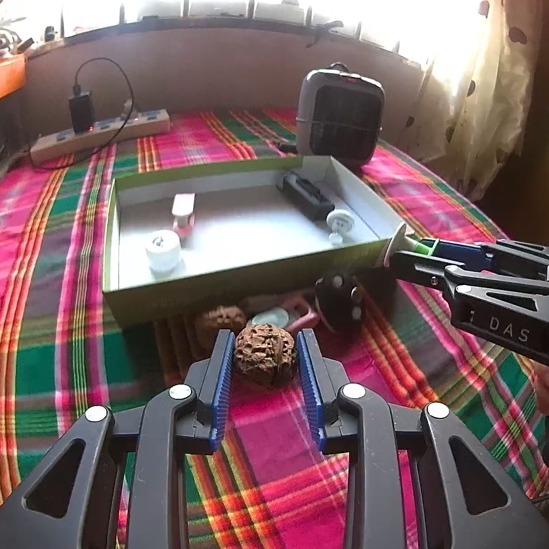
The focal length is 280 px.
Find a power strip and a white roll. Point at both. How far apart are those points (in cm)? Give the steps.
Power strip: pixel (55, 145), depth ≈ 33.6 cm
White roll: pixel (162, 245), depth ≈ 19.6 cm
Gap across the image ≈ 32.4 cm
Depth gap = 33.6 − 19.6 = 14.0 cm
Total distance = √(gap across the image² + depth gap²) = √(32.4² + 14.0²) = 35.3 cm
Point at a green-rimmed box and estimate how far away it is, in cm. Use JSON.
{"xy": [251, 242], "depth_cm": 23.6}
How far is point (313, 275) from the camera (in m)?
0.199
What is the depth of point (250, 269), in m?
0.170
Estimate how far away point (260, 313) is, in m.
0.169
